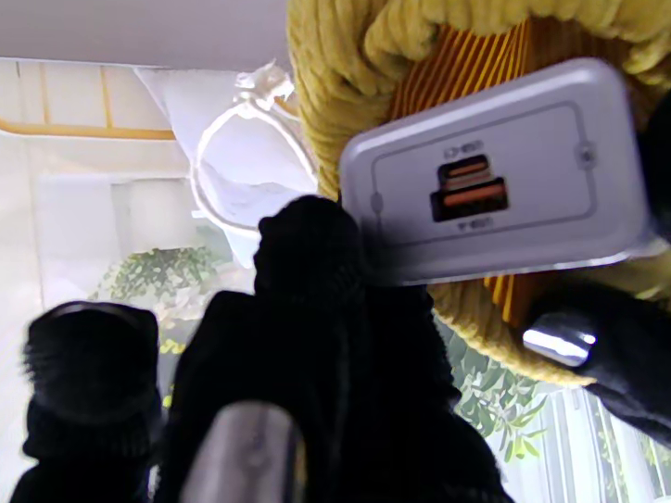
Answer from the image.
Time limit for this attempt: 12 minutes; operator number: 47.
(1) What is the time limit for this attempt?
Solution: The time limit is 12 minutes.
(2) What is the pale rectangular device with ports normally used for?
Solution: Charging electronic devices
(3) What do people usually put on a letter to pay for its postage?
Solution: A stamp
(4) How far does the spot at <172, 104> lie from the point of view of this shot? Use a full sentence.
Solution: From the lens, the spot at <172, 104> is about 49.4 cm away.
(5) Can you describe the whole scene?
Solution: Dark gripper fingers are close to the camera, next to a pale rectangular device with two ports. Behind the device is a yellow fabric item with a ribbed orange inside. The background is bright, with green leaves and a white loop in view.
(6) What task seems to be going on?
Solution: Moving a device into or out of a pouch
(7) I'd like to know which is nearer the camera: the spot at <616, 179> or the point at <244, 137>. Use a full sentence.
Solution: In this photo, of the spot at <616, 179> and the point at <244, 137>, the one closer to the camera is the spot at <616, 179>.
